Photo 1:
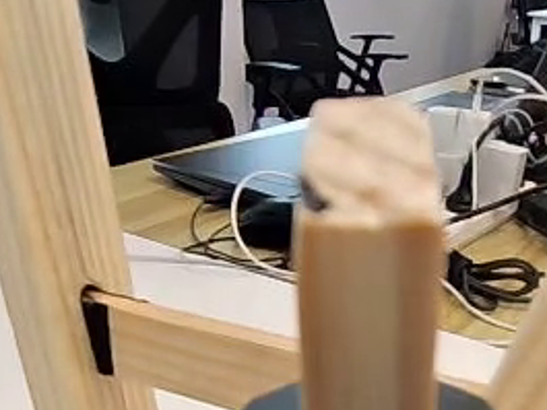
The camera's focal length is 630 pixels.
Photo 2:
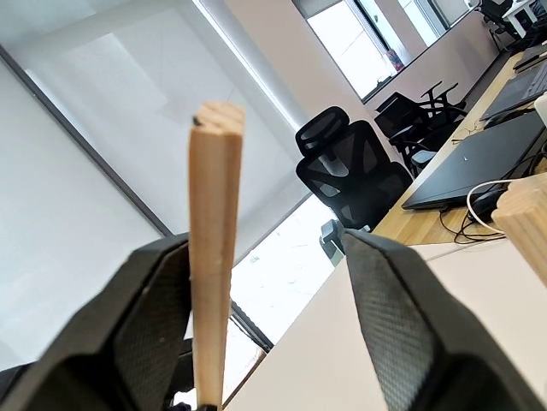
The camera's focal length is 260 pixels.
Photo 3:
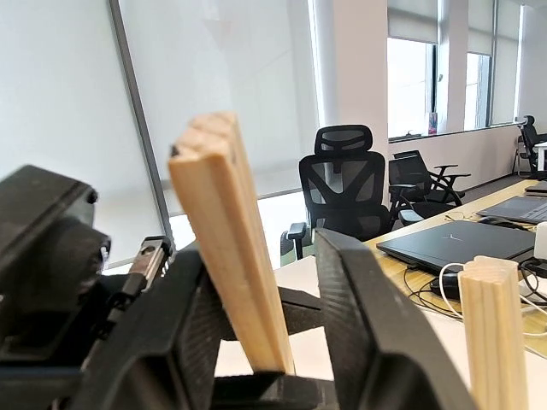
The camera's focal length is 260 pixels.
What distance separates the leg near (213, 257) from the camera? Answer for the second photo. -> Approximately 6.6 cm.
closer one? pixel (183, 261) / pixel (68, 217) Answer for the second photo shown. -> Pixel (183, 261).
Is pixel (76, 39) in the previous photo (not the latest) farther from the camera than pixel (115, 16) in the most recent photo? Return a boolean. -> True
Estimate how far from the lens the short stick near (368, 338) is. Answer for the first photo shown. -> Approximately 5.9 cm.
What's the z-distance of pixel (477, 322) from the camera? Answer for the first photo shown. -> Approximately 46.8 cm.
